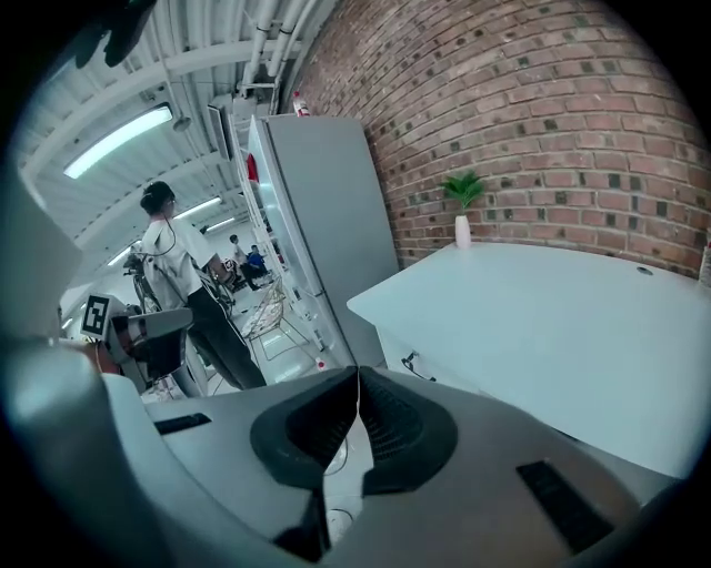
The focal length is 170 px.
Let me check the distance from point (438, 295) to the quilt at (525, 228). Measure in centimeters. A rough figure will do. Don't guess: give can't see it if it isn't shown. can't see it
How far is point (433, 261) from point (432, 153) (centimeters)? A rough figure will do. 49 centimeters
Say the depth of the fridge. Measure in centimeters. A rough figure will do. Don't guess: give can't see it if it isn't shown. 71 centimeters
